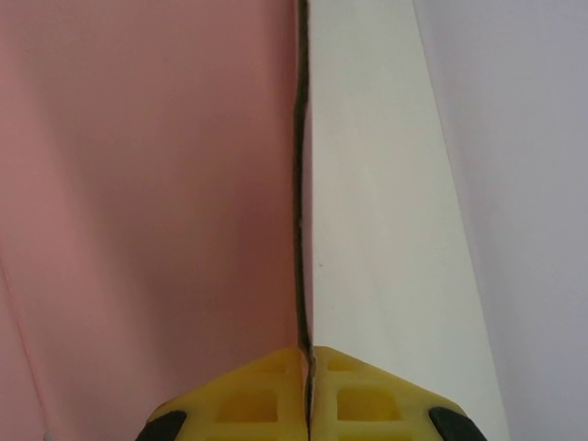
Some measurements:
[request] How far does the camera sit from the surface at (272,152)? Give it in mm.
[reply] 251 mm
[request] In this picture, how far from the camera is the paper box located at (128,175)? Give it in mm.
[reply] 186 mm
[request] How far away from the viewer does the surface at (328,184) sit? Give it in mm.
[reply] 295 mm
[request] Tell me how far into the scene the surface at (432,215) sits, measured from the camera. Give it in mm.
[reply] 422 mm
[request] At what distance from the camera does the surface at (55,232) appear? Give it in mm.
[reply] 163 mm
